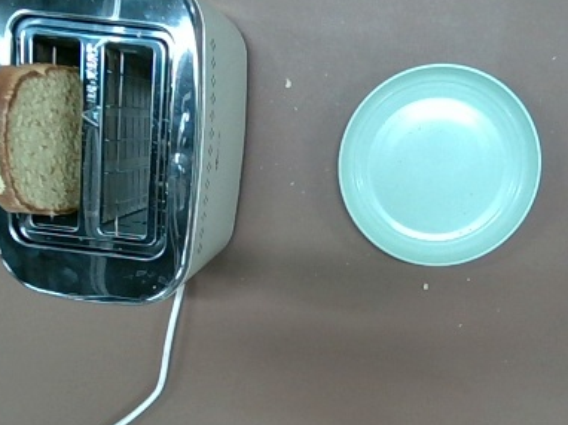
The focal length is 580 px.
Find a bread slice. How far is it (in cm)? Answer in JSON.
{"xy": [31, 132], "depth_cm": 39.0}
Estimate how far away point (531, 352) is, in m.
0.628
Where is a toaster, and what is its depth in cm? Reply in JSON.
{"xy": [158, 55], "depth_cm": 40.1}
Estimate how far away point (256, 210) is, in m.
0.607
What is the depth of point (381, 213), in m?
0.592
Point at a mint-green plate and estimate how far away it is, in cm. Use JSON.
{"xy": [439, 159], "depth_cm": 58.2}
